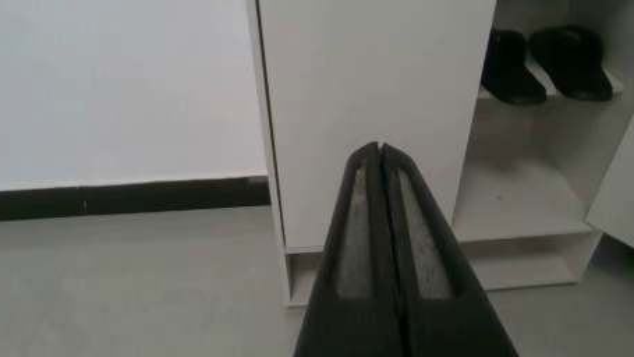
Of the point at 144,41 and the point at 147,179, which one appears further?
the point at 147,179

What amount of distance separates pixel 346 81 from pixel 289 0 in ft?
0.325

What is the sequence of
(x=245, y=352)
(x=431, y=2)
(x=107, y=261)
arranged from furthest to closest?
(x=107, y=261) → (x=245, y=352) → (x=431, y=2)

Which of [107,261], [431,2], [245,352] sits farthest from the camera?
[107,261]

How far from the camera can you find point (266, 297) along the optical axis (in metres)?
0.734

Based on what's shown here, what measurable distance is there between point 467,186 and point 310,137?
0.345m

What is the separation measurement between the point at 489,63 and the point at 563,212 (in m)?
0.271

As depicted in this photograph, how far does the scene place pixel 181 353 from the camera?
675 millimetres

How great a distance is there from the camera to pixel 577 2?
0.659 metres

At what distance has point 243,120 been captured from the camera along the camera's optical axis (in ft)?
2.575

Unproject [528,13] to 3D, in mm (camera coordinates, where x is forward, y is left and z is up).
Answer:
(695, -335, 261)

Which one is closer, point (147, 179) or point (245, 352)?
point (245, 352)

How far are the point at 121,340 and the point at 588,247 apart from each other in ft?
2.382

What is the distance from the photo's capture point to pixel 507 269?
737 millimetres

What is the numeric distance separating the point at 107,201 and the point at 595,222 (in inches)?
32.27

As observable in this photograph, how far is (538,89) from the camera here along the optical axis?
54.9cm

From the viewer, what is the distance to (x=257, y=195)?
2.847 ft

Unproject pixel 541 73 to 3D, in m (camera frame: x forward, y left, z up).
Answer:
(0.612, -0.312, 0.147)

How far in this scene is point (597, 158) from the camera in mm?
633

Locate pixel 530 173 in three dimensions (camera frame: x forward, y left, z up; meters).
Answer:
(0.738, -0.357, 0.008)

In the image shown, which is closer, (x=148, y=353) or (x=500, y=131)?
(x=148, y=353)

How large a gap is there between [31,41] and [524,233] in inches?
30.64

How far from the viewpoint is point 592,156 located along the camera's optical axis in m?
0.645
